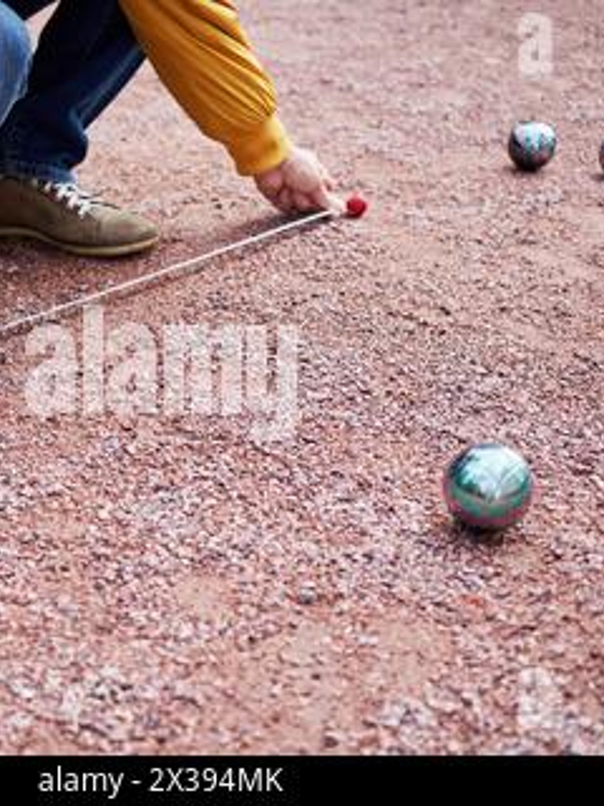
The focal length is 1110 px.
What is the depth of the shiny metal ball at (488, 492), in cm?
197.2
